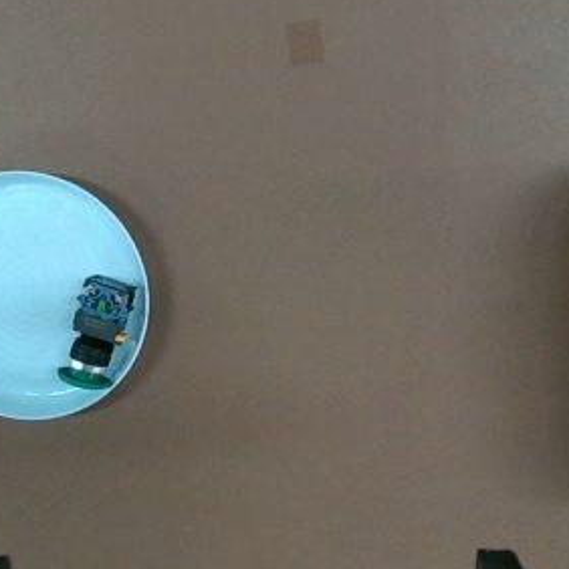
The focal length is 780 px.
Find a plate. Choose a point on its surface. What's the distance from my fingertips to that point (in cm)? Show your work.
Where the fingertips would meet: at (249, 567), depth ≈ 16.4 cm
Plate: at (7, 247), depth ≈ 58.2 cm
Ahead = object depth - fingertip depth = 58.2 - 16.4 = 41.8 cm
Right of the fingertips ≈ -20.7 cm
Down from the fingertips ≈ -8.0 cm
Straight-line distance = sqrt(ahead^2 + right^2 + down^2) = sqrt(41.8^2 + (-20.7)^2 + (-8.0)^2) = 47.3 cm
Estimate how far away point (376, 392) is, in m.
0.584
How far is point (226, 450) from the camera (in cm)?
59.7
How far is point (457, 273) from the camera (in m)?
0.569
